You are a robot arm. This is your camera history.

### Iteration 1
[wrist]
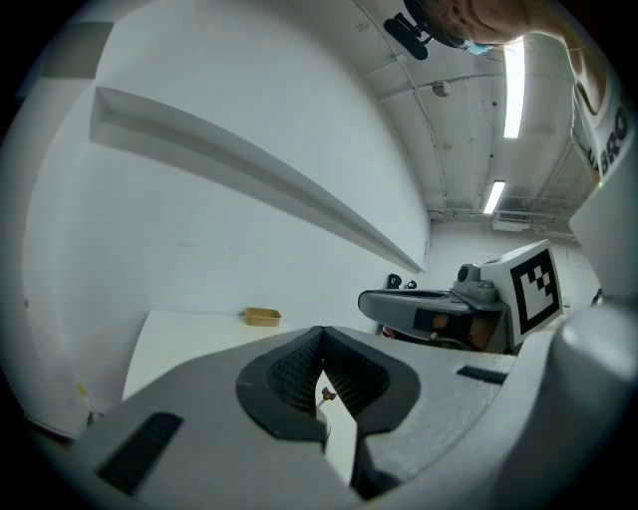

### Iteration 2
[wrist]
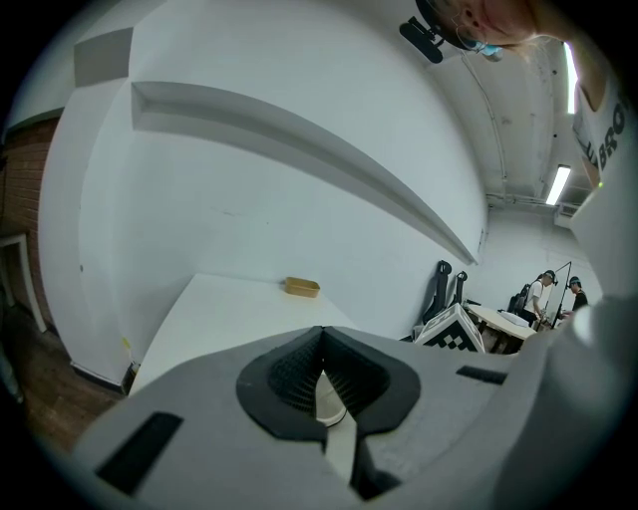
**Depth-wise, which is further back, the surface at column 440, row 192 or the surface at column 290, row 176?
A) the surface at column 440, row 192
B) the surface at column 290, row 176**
A)

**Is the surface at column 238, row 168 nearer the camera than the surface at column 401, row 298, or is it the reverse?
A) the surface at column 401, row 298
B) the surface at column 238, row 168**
B)

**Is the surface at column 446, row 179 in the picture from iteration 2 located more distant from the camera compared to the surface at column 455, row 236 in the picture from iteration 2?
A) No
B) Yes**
A)

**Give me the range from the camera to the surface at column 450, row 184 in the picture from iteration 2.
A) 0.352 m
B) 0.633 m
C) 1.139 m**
C)

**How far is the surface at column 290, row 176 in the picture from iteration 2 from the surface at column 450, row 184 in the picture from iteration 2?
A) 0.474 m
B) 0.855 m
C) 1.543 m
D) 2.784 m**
C)

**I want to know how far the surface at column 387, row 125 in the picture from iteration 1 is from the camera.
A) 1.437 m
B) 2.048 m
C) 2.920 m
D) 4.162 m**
A)

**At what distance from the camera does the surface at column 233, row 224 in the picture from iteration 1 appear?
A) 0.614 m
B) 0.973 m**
A)

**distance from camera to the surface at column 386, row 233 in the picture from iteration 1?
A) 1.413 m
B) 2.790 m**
A)

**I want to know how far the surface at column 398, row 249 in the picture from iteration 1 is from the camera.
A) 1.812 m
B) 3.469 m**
A)

